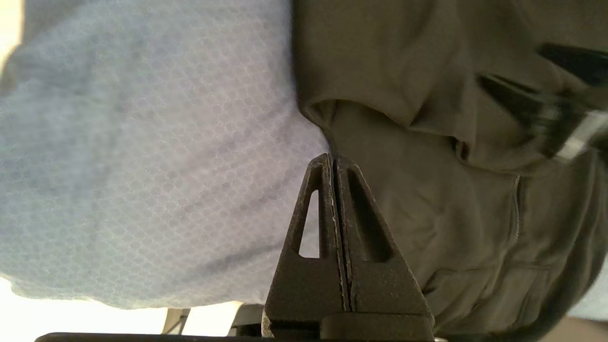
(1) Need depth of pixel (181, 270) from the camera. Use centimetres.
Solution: About 24.3 cm.
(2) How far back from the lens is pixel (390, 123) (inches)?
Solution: About 10.6 in.
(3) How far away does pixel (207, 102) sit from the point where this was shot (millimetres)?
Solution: About 211 mm.
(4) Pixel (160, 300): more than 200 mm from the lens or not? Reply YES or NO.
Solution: YES.
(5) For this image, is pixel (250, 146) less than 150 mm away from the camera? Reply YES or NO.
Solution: NO.
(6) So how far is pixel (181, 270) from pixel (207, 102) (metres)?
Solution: About 0.131 m.
